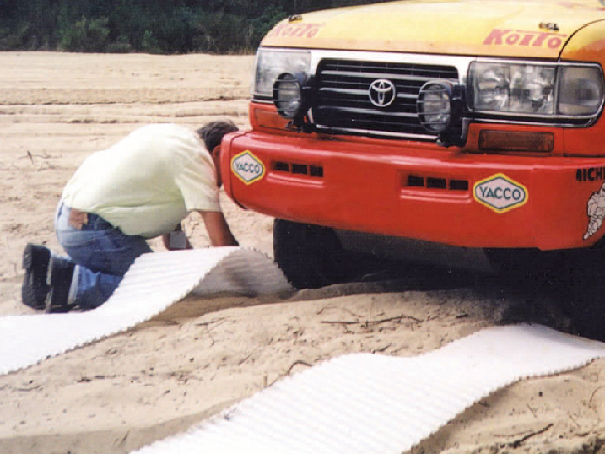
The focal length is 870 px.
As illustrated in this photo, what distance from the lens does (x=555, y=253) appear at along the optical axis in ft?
11.9

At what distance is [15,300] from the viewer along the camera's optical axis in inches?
177

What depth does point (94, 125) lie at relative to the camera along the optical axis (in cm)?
941

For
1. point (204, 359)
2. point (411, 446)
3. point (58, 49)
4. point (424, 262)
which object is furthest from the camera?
point (58, 49)

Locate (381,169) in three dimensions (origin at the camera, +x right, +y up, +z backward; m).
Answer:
(0.32, 0.23, -3.50)

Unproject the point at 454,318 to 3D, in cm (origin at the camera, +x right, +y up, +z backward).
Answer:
(67, -41, -385)

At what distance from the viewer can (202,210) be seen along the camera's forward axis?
4223 mm

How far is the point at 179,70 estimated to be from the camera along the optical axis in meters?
14.1

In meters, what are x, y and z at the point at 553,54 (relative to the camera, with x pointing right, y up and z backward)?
(0.94, 0.65, -3.26)

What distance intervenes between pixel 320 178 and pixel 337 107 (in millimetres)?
326

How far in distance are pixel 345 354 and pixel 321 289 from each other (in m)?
0.81

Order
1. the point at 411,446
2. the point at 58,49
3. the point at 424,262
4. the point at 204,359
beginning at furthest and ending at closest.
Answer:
the point at 58,49
the point at 424,262
the point at 204,359
the point at 411,446

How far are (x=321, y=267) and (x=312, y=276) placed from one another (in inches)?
2.7

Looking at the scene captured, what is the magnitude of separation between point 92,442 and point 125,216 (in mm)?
1721

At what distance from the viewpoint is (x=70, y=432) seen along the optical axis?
2.91 meters

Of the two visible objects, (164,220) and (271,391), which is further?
(164,220)

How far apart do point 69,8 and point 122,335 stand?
876 inches

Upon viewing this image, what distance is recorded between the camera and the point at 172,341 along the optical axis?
145 inches

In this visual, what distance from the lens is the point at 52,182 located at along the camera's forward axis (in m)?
6.89

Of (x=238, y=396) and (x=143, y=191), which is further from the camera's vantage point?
(x=143, y=191)

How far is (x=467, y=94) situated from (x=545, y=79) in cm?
30

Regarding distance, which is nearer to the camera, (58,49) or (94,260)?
(94,260)

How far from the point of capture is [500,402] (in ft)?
10.1
